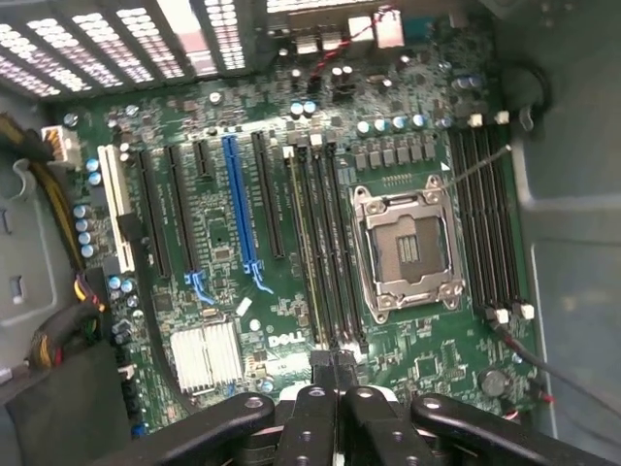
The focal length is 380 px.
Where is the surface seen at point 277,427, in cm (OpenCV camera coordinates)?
(-0.8, 4.8, 9.5)

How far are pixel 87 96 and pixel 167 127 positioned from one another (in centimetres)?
5.7

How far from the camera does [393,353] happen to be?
0.945 feet

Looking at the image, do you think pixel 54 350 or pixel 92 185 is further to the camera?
pixel 92 185

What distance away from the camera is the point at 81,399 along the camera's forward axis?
205mm

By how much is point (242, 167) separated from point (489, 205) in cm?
18.6

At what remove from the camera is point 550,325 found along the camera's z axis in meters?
0.282

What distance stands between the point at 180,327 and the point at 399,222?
176 mm

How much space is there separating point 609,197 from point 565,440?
0.191 metres

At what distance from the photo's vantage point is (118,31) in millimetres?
190

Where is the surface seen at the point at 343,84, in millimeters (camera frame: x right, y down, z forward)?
(24, -106, 265)

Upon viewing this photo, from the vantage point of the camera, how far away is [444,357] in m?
0.292

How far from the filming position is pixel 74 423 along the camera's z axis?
0.195 m

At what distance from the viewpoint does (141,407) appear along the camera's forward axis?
0.898ft

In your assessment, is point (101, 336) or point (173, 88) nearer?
point (101, 336)

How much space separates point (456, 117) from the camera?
0.281 m

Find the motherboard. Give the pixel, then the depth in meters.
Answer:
(244, 243), 0.266 meters

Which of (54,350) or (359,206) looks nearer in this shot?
(54,350)
